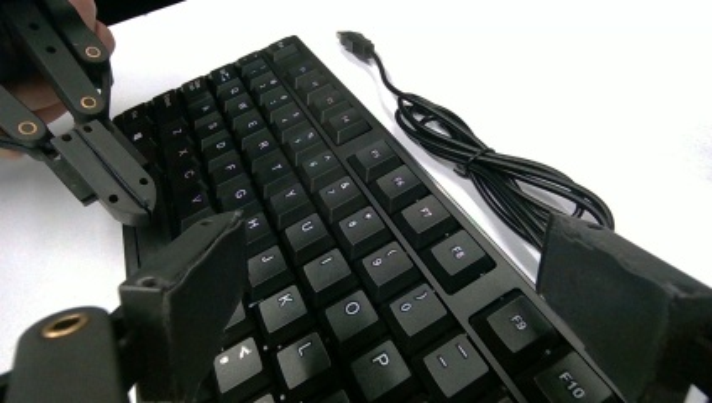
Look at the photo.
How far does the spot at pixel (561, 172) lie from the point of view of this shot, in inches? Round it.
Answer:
Depth: 6 inches.
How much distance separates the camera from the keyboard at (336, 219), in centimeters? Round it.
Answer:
I'd say 14 centimeters.
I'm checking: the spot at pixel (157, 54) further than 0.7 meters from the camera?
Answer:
No
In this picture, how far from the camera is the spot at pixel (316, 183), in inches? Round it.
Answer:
Looks like 6 inches.
